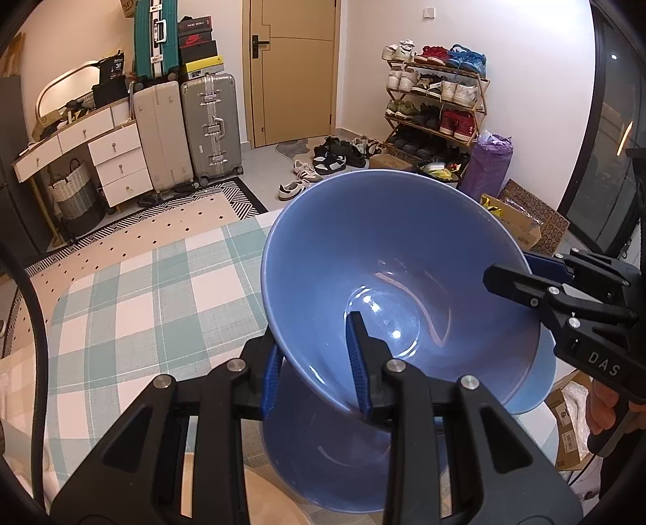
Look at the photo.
(1) Tell which is farther away: the spot at pixel [425, 147] or the spot at pixel [468, 281].
Solution: I think the spot at pixel [425, 147].
(2) What's the depth of the big blue bowl seen at [395, 275] in this frame? Write "not visible" for anything that's not in the picture.
Solution: Its depth is about 8.2 inches.
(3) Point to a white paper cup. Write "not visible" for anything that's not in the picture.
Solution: not visible
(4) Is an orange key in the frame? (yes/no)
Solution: no
(5) Let me know the depth of the checked tablecloth seen at [133, 291]. Write "not visible" for anything that's not in the picture.
Solution: Roughly 17.1 inches.
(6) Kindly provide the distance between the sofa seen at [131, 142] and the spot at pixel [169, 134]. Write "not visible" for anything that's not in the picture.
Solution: not visible
